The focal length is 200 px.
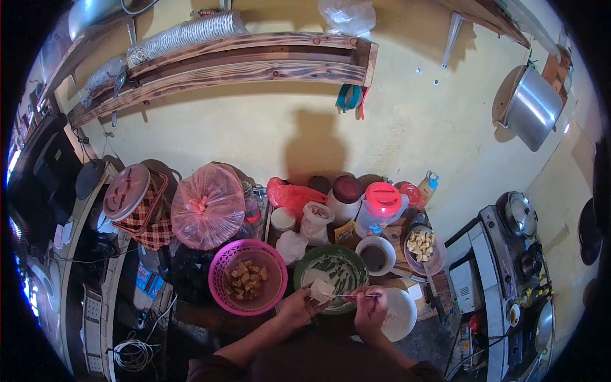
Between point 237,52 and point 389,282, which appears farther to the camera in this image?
point 389,282

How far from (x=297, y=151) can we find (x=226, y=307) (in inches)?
22.67

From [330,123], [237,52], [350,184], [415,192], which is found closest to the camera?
[237,52]

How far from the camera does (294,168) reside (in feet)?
2.53

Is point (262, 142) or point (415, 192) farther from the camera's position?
point (415, 192)

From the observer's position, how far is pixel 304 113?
1.889ft

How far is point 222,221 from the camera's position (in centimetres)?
60.7

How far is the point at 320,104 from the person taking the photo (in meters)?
0.55

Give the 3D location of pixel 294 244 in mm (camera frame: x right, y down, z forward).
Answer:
(-47, 188, 619)

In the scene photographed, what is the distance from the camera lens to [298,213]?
2.282ft

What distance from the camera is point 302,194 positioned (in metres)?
0.67

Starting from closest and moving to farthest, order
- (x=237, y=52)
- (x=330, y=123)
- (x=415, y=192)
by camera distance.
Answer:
(x=237, y=52)
(x=330, y=123)
(x=415, y=192)

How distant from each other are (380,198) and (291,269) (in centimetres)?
36.8

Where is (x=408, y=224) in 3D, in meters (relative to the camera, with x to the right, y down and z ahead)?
(0.438, 0.170, 0.785)

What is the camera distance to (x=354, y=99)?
1.521 ft

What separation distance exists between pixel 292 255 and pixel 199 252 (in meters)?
0.32

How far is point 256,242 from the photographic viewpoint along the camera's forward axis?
25.82 inches

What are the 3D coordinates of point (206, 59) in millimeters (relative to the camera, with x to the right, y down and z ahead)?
(-289, -357, 410)

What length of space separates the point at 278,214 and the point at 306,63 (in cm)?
51.4

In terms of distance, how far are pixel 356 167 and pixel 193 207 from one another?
62.3 cm

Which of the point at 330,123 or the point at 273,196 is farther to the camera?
the point at 273,196

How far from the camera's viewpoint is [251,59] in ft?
1.41

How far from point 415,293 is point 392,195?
402 millimetres
